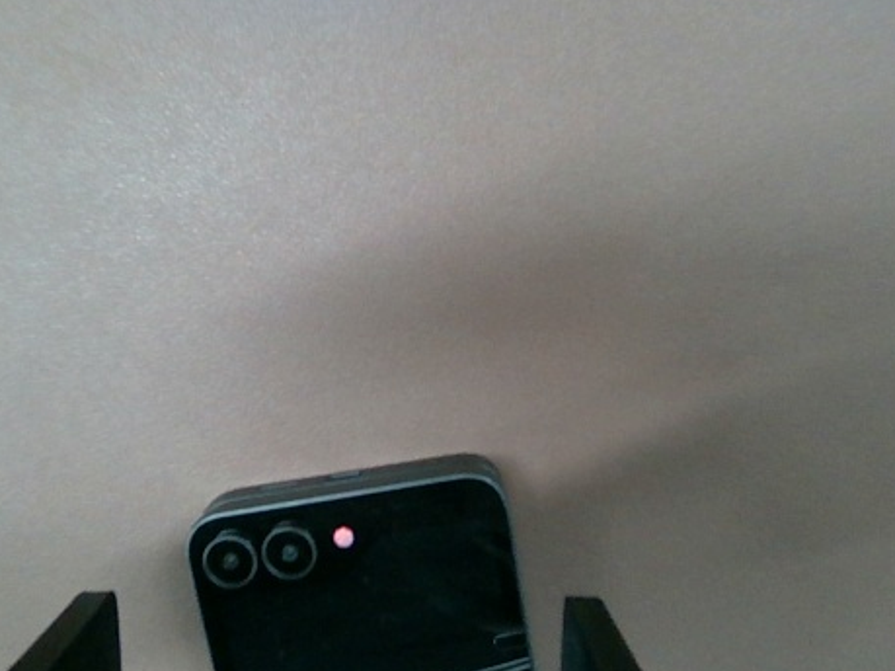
(1) What's the left-right separation from the fingertips to the phone?
Solution: right: 0.1 inches
